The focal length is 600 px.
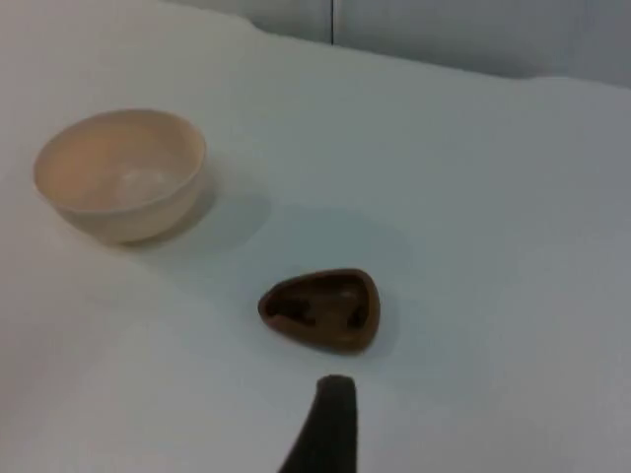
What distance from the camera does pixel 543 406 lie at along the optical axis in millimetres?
428

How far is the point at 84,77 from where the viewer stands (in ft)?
2.449

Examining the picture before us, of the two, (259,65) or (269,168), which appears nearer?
(269,168)

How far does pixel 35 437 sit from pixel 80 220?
0.557ft

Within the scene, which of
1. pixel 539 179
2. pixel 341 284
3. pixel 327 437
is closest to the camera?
pixel 327 437

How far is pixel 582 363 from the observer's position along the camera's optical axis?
451 millimetres

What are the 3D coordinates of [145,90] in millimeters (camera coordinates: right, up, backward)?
(-202, 196, -723)

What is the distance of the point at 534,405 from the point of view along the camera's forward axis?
0.429 m

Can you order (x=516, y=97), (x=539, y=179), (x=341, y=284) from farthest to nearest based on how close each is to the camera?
(x=516, y=97) → (x=539, y=179) → (x=341, y=284)

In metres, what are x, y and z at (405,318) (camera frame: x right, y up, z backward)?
(0.073, -0.052, -0.482)

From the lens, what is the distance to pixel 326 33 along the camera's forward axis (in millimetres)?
802

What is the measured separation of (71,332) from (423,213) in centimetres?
32.4

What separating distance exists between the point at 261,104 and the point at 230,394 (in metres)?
0.377

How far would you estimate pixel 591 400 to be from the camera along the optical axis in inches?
16.92

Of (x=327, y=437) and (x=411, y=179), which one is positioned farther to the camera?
(x=411, y=179)

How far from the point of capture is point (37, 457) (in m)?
0.412

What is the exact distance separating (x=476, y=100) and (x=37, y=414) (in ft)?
1.792

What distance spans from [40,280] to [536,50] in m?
0.586

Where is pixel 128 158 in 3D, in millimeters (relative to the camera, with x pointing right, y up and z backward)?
(-181, 93, -588)

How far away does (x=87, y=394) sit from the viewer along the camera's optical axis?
44.4 cm

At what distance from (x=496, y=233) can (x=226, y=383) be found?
27.6 centimetres

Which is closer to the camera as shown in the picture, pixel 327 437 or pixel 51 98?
pixel 327 437

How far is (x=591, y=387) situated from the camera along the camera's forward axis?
43.6 cm
